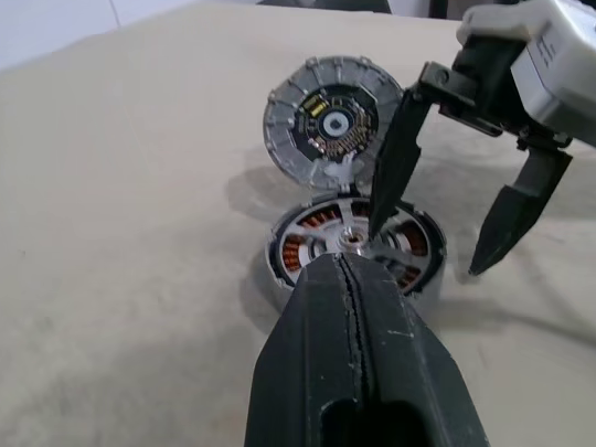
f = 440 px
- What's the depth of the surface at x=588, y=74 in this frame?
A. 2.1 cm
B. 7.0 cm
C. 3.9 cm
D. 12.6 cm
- D. 12.6 cm
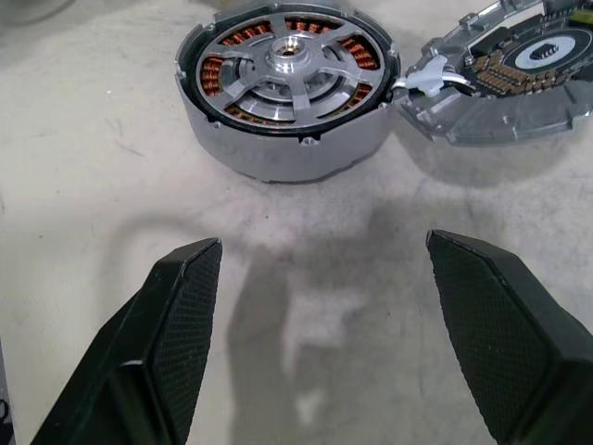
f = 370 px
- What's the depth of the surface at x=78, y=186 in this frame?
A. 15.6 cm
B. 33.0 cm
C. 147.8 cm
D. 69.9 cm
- A. 15.6 cm
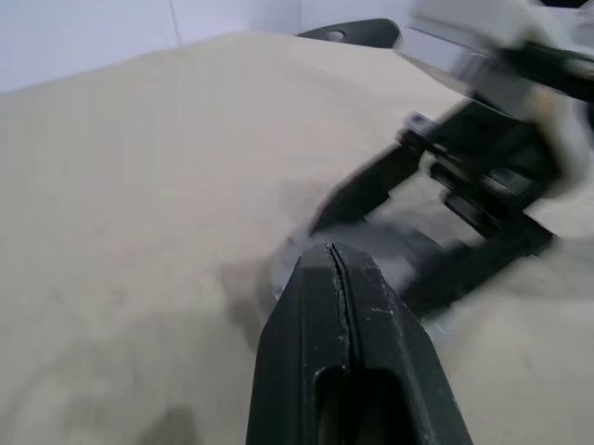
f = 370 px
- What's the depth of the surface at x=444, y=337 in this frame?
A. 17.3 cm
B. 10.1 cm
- A. 17.3 cm
